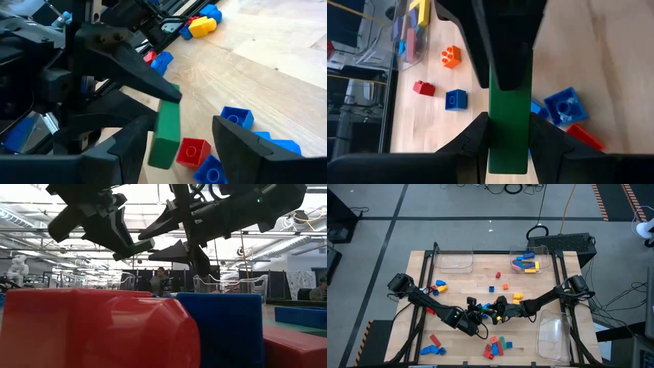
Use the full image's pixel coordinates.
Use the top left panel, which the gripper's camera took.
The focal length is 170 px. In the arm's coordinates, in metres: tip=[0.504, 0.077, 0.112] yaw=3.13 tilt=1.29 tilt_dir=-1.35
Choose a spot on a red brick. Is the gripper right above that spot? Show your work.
Red brick: at (190, 152)
Where the gripper would land: (180, 120)
Error right in the picture ≈ -0.048 m (as if seen from straight overhead; perspective puts the point's pixel right of the landing spot)
Error up in the picture ≈ 0.033 m (as if seen from straight overhead; perspective puts the point's pixel below the landing spot)
Picture right, in the arm's axes = (cos(yaw), sin(yaw)) = (cos(3.13), sin(3.13)) = (-1.000, 0.012)
Picture up, in the arm's axes = (-sin(yaw), cos(yaw)) = (-0.012, -1.000)
Move = error right × picture right + error up × picture up = -0.048 × (-1.000, 0.012) + 0.033 × (-0.012, -1.000) = (0.048, -0.034) m
New position = tip + move = (0.504, 0.077) + (0.048, -0.034) = (0.552, 0.043) m
Distance to move = √(0.048² + (-0.034)²) = 0.059 m
Lined up (within 0.02 m)? 0.059 ≥ 0.02, so no
